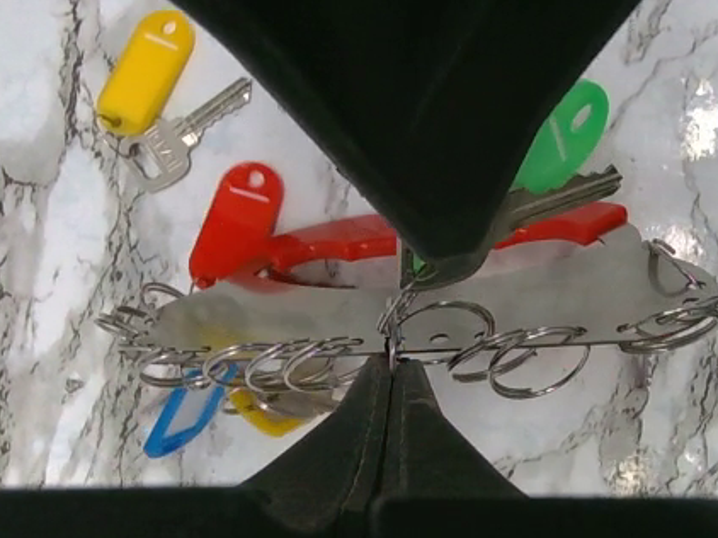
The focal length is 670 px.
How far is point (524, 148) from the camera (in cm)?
10.0
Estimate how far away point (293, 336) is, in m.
0.164
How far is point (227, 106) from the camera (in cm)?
23.7
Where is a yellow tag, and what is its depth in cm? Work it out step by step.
Pixel: (138, 87)
Edges: (119, 58), (173, 86)
Size in the image = sqrt((173 - 119)^2 + (86 - 58)^2) = 61 px
True size ≈ 2.2 cm
Depth = focal length * true size / size in the image = 670 * 2.2 / 61 = 24.2 cm
